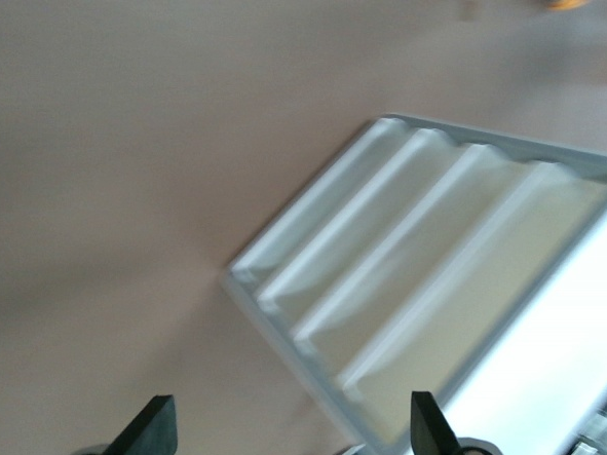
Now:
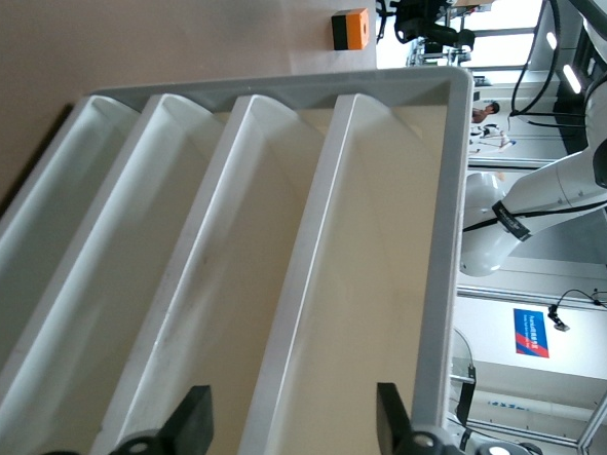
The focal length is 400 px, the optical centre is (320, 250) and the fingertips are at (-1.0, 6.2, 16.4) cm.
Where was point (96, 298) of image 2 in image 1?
[344, 235]
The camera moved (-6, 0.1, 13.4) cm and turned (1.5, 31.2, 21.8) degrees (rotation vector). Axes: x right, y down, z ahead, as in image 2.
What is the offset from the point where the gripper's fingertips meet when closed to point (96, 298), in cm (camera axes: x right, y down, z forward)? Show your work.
In image 1: (344, 235)
Lens distortion: small
Corrected for the turn = (344, 235) rotated by (-1.5, -31.2, -21.8) degrees = (109, 281)
Shift in y = 281 - 298 = -17 px
Pixels from centre = 281 - 250 = 31 px
Depth = (focal length × move down - pixels from centre × move ahead) / shift = (400 × 0.1 - 31 × 13.4) / (-17) = (40 - 415.4) / (-17) = -375.4 / (-17) = 22.1 cm
Right of the camera = (x - centre x) × depth / focal length = (96 - 320) × 22.1 / 400 = -12.4 cm
Down from the camera = (y - centre y) × depth / focal length = (298 - 250) × 22.1 / 400 = 2.7 cm
From the fingertips = (right, down, depth) - fingertips = (-12.4, 2.7, 22.1) - (-1.0, 6.2, 16.4) = (-11.4, -3.5, 5.7) cm
Between the fingers? no
